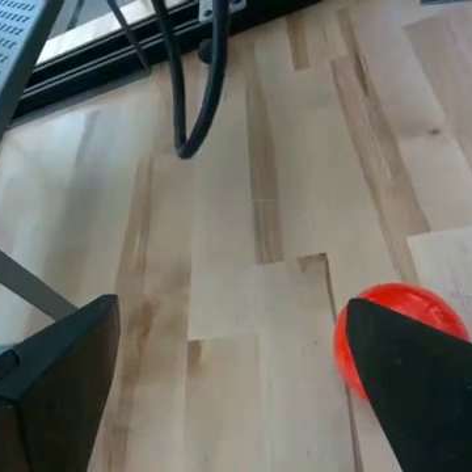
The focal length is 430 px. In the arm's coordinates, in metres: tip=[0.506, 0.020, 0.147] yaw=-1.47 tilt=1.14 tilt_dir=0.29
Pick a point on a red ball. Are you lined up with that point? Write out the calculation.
Red ball: at (411, 300)
Spot straight below the gripper: (322, 454)
Gap right in the picture: about 0.053 m
Gap up in the picture: about 0.042 m
Picture right, in the arm's axes = (cos(yaw), sin(yaw)) = (cos(-1.47), sin(-1.47)) = (0.101, -0.995)
Picture up, in the arm's axes = (-sin(yaw), cos(yaw)) = (0.995, 0.101)
Move = gap right * picture right + gap up * picture up = 0.053 * (0.101, -0.995) + 0.042 * (0.995, 0.101) = (0.047, -0.048) m
New position = tip + move = (0.506, 0.020) + (0.047, -0.048) = (0.553, -0.028) m
Length of the move = sqrt(0.047^2 + (-0.048)^2) = 0.067 m
Lined up (within 0.02 m)? 0.067 >= 0.02, so no
